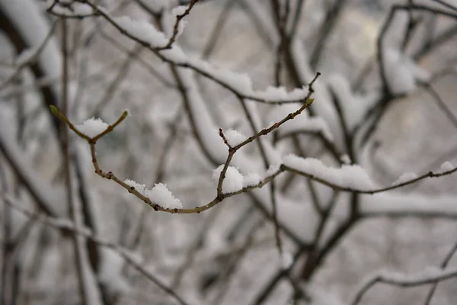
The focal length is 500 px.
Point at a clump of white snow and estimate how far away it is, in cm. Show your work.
Pixel: (332, 173)
Endpoints: (283, 159), (374, 184)
Apparent size = √((374 - 283)² + (184 - 159)²) = 94 px
Real size ≈ 6.0 cm
Depth = focal length · real size / apparent size = 500 · 6.0 / 94 = 31.9 cm
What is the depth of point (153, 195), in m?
0.24
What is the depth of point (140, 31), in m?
0.32
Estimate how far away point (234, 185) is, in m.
0.26
